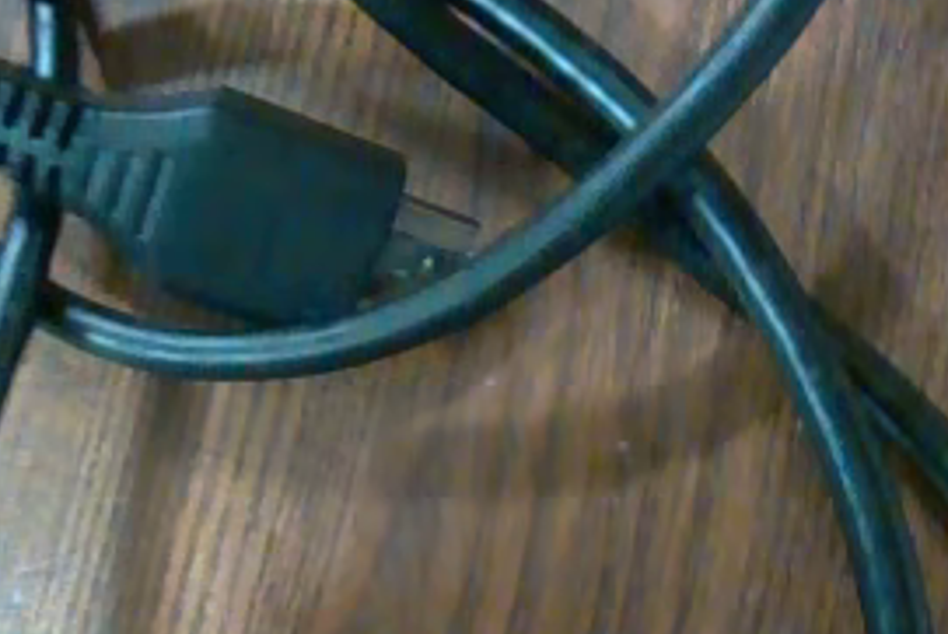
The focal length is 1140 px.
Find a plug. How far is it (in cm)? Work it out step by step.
Pixel: (243, 197)
Edge pixels: (175, 291), (249, 95)
Apparent size = √((249 - 175)² + (291 - 95)²) = 210 px
Real size ≈ 2.0 cm
Distance from the camera = focal length · real size / apparent size = 1140 · 2.0 / 210 = 10.9 cm
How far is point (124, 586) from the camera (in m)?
0.130
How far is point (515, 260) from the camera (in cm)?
10.4
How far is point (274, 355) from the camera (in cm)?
11.3
